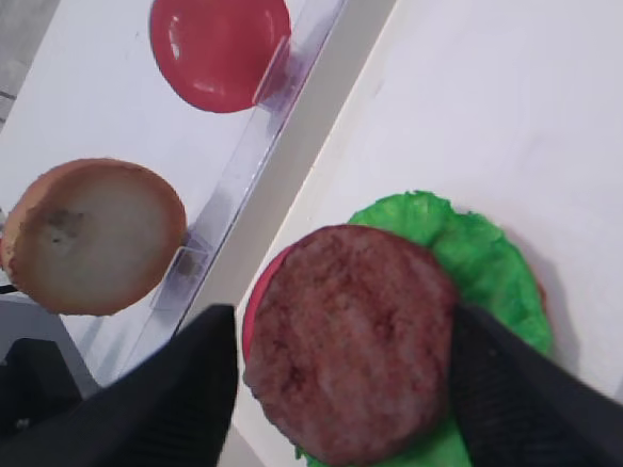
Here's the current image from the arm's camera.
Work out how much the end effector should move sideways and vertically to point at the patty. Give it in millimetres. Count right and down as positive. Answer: +1, +27
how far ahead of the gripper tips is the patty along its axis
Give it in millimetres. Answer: 22
